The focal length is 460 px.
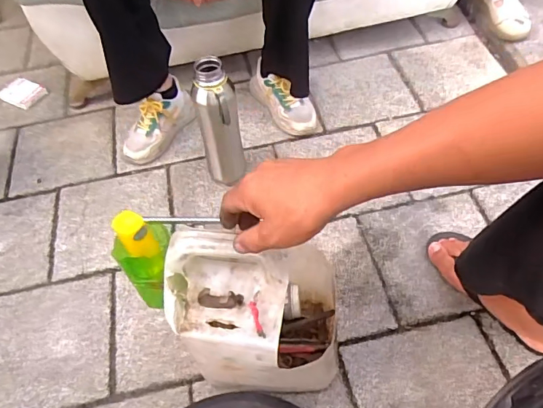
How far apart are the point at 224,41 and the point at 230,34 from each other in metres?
0.025

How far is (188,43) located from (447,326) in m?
0.830

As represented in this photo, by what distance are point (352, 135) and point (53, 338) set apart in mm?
754

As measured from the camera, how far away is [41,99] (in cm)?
120.1

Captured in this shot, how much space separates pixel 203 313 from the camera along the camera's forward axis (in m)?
0.555

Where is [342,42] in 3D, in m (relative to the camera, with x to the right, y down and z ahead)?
(0.191, -0.434, 1.234)

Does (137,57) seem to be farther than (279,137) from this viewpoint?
No

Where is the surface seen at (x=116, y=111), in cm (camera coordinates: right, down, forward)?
(-38.5, -22.9, 114.2)

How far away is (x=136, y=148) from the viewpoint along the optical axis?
3.392ft

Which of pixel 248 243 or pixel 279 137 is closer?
pixel 248 243

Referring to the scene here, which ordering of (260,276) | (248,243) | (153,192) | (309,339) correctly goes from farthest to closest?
1. (153,192)
2. (309,339)
3. (260,276)
4. (248,243)

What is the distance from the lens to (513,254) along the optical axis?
60.3 cm

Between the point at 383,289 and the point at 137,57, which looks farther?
the point at 137,57

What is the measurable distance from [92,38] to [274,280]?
2.570 feet

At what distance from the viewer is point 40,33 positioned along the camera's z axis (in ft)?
3.294

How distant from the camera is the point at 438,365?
75.2cm

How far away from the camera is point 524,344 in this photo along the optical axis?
0.770 metres

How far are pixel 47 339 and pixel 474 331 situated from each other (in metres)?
0.744

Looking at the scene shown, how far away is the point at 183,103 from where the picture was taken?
3.500ft

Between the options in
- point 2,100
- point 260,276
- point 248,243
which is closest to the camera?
point 248,243

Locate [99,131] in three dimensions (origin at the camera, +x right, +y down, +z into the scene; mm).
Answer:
(-417, -176, 1111)

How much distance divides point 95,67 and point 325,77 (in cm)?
57.1

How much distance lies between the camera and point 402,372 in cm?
74.8
